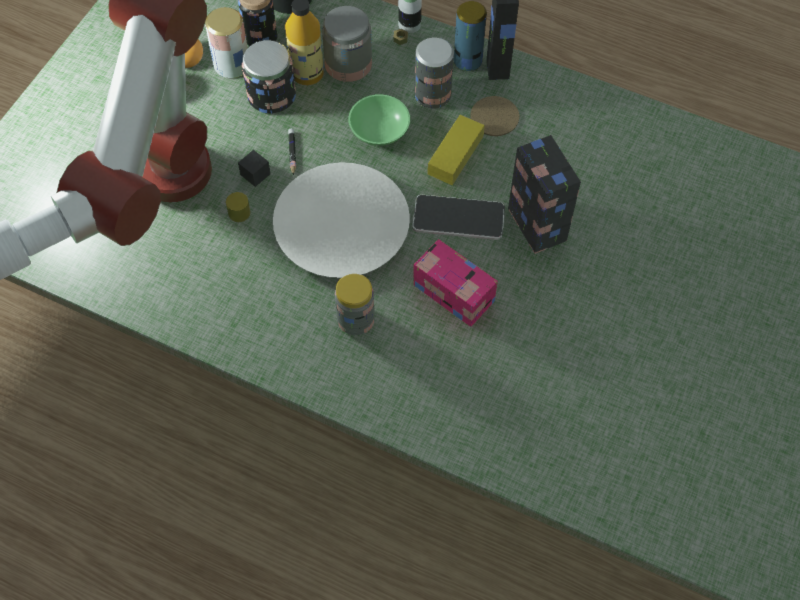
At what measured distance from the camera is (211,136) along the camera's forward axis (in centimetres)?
208.3

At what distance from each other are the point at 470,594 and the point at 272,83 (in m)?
1.050

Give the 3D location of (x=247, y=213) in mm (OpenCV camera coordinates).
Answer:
(-259, -147, 1987)

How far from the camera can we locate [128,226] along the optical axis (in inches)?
64.77

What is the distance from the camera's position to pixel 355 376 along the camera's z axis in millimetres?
1855

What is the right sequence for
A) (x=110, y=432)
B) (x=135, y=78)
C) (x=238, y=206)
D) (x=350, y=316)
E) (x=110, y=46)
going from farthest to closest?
(x=110, y=432)
(x=110, y=46)
(x=238, y=206)
(x=350, y=316)
(x=135, y=78)

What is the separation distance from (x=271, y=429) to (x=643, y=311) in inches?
35.41

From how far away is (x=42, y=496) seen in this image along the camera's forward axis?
2388mm

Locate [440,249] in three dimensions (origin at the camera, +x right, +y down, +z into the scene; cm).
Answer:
(6.5, -8.1, 189.0)

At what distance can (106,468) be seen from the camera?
241.7cm

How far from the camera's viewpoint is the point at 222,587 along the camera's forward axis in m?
2.298

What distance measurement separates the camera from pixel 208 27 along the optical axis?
80.64 inches

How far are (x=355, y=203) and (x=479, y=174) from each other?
224 millimetres

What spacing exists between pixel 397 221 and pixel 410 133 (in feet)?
0.648

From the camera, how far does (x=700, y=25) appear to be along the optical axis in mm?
3004

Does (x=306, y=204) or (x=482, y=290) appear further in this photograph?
(x=306, y=204)

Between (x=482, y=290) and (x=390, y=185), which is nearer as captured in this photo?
(x=482, y=290)

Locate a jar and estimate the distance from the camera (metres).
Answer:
(269, 77), 2.021 metres
